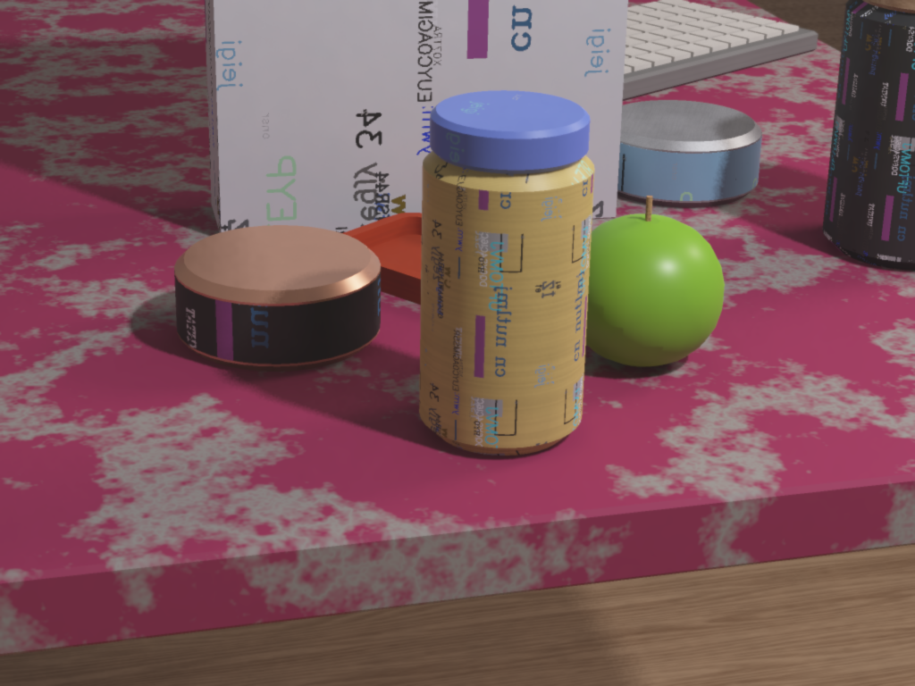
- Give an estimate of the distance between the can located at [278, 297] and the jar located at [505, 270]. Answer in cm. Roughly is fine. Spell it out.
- twelve centimetres
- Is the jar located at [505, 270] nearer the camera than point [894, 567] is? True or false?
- true
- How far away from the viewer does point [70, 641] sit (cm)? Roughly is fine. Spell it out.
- sixty centimetres
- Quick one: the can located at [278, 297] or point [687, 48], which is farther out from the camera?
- point [687, 48]
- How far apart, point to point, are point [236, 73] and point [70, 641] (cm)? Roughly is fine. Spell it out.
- thirty-three centimetres
